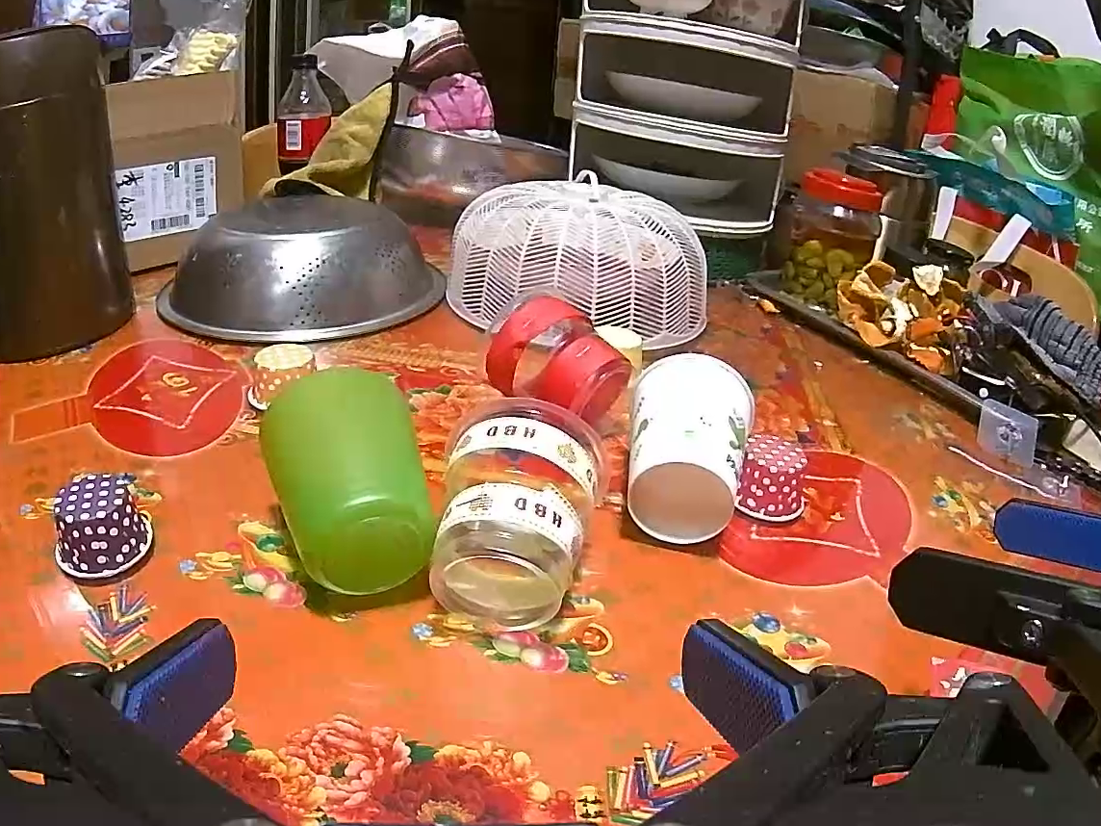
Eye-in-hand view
Question: Suppose the upturned steel colander gets nudged to the right in the picture; would it end up more centred?
Answer: yes

Question: In top-left-origin pixel coordinates, would checking whether the y of the brown jug is below the y of the red-lidded jar numerically return true?
Answer: yes

Question: After a left-right flip of the image, is the green plastic cup @ (347, 483) to the right or left of the brown jug?
Answer: left

Question: Seen from the camera, does reaching the red-lidded jar from its right put the hand between the upturned steel colander and the red-lidded jar?
Answer: no

Question: Would pushing the red-lidded jar to the right, as seen from the camera, move it toward the brown jug?
Answer: no

Question: If the camera fired its flash, would the upturned steel colander catch less of that light than the white paper cup @ (689, 445)?
Answer: yes

